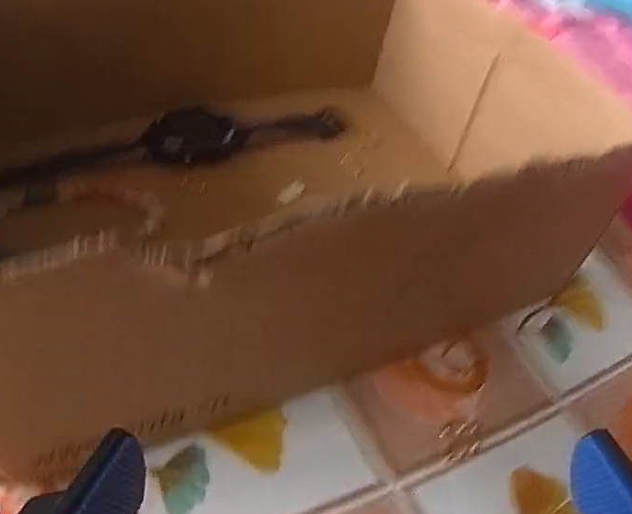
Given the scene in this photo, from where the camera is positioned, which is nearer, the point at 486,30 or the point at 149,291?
the point at 149,291

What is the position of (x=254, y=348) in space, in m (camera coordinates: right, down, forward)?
(-0.020, 0.029, 0.181)

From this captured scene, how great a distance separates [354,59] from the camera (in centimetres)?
38.5

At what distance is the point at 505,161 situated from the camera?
31.0 centimetres

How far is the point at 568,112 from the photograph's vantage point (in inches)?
10.45

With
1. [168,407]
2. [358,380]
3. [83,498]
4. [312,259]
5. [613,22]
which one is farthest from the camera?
[613,22]

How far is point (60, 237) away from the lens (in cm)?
26.2

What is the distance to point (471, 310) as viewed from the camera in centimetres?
24.9

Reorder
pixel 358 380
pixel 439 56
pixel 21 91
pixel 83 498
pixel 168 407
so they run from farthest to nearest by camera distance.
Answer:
pixel 439 56 > pixel 21 91 > pixel 358 380 > pixel 168 407 > pixel 83 498

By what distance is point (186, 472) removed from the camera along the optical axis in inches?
7.81

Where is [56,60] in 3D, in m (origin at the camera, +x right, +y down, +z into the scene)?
(-0.143, -0.109, 0.283)

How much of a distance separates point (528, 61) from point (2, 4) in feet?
0.91

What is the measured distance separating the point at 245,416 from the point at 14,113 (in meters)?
0.22

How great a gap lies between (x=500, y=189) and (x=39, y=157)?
0.820ft

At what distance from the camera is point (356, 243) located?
6.42 inches

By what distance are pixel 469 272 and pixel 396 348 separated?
0.153 ft

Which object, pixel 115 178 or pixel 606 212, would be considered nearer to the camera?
pixel 606 212

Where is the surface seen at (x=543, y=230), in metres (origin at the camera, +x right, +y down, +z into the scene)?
(0.093, -0.011, 0.224)

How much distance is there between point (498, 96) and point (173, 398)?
238 millimetres

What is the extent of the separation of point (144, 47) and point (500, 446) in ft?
0.92

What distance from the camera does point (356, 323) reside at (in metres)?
0.20

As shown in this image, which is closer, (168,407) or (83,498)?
(83,498)

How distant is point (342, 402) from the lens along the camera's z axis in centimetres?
23.2
